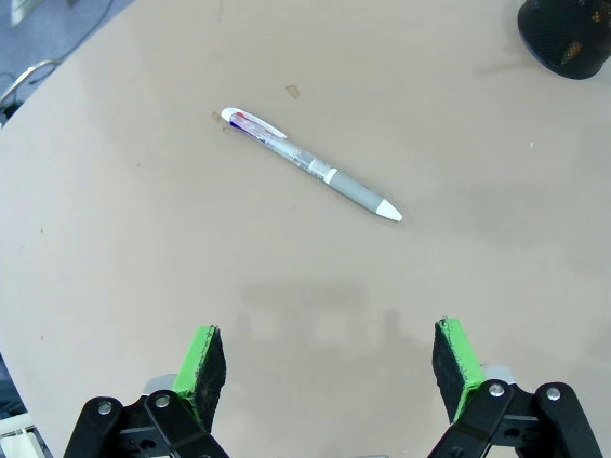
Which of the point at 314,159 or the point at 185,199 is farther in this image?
the point at 185,199

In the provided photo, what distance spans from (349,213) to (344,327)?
73 mm

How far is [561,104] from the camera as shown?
22.9cm

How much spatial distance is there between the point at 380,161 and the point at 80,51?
0.295 meters

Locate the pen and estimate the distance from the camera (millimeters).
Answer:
(313,162), 246 millimeters

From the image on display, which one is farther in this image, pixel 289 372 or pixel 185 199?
pixel 185 199

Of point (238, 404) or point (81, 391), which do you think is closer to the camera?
point (238, 404)

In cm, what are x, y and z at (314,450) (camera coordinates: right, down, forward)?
(0.5, 15.0, 23.6)

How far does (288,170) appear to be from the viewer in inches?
10.12

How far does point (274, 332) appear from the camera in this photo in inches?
9.77

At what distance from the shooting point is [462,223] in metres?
0.235

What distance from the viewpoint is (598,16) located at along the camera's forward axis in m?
0.156

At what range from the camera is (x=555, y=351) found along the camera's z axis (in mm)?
215

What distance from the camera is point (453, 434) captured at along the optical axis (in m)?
0.079

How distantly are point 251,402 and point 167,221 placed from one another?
0.455 feet

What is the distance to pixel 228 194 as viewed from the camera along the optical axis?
26.2 cm

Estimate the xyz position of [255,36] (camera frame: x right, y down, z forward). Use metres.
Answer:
(-0.038, -0.146, 0.272)

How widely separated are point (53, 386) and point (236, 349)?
18.6 cm
